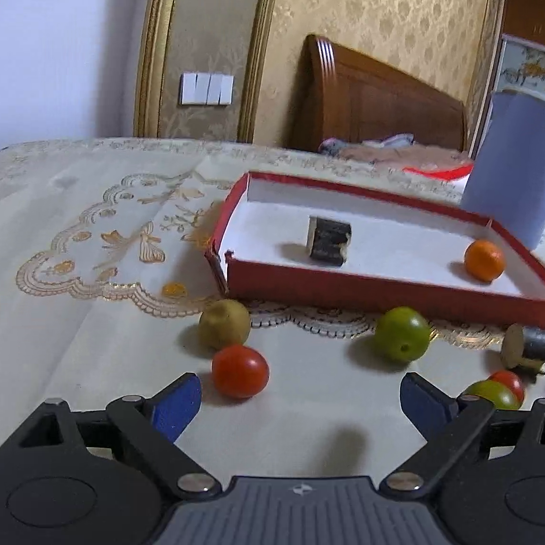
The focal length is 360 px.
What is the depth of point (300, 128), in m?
1.25
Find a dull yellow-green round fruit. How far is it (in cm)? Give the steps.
Pixel: (224, 323)
Edge pixels: (197, 330), (250, 317)
Span in pixels = sqrt((250 - 197)^2 + (330 - 317)^2) = 55 px
Physical span: about 3.1 cm
Distance from the camera = focal length * physical span / span in pixels = 360 * 3.1 / 55 = 20.3 cm
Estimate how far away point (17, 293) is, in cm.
19.5
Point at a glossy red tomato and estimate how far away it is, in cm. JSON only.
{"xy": [241, 371], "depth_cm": 16.2}
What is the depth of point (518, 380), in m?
0.18
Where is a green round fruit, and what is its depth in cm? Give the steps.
Pixel: (402, 334)
Edge pixels: (387, 360), (416, 311)
Span in pixels = sqrt((416 - 387)^2 + (360 - 311)^2) = 57 px
Physical span: about 3.4 cm
Distance from the camera = focal length * physical span / span in pixels = 360 * 3.4 / 57 = 21.5 cm
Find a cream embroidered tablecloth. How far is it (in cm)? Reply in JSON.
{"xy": [67, 281], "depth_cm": 21.9}
